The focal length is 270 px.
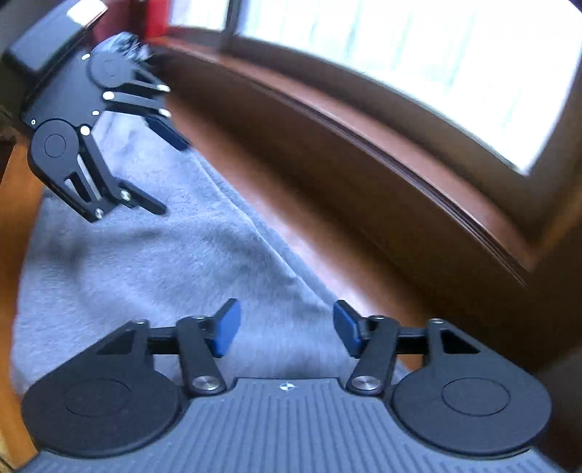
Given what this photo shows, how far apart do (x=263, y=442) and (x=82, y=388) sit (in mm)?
50

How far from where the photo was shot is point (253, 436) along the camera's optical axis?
0.045 metres

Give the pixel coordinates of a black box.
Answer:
(43, 47)

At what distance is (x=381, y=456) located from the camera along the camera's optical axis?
0.039 m

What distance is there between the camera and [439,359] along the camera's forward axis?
66 mm

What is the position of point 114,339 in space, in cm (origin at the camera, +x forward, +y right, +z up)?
(7.5, -6.3, -3.0)

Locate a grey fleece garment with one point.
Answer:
[145, 262]

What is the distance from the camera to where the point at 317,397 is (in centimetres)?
5.7

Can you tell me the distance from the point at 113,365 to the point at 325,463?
6.2cm

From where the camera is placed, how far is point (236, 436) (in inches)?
1.75

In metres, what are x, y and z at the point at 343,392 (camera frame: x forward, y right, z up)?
(0.059, 0.012, -0.034)

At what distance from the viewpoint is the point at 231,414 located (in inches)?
2.00

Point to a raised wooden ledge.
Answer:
[418,174]

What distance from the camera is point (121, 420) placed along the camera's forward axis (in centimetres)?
4.2

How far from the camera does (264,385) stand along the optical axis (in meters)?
0.062

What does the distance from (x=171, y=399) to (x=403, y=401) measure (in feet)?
0.179

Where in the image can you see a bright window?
(436, 73)

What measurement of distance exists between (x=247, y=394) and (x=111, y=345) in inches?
2.09
